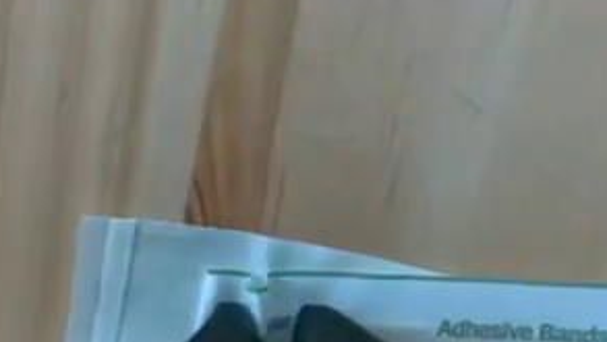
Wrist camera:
- real distance the surface at <438, 79> to the surface at <272, 162>: 2.0 cm
- the surface at <44, 146> depth value: 7.2 cm
- range to the surface at <438, 79>: 7.5 cm
- distance camera to the surface at <152, 202>: 7.5 cm
- the surface at <96, 117> distance from lens: 7.2 cm
- the surface at <272, 162> distance from viewpoint: 7.6 cm
- estimated depth of the surface at <75, 11>: 7.0 cm
- measured distance the surface at <75, 11> to the surface at <152, 202>: 2.2 cm
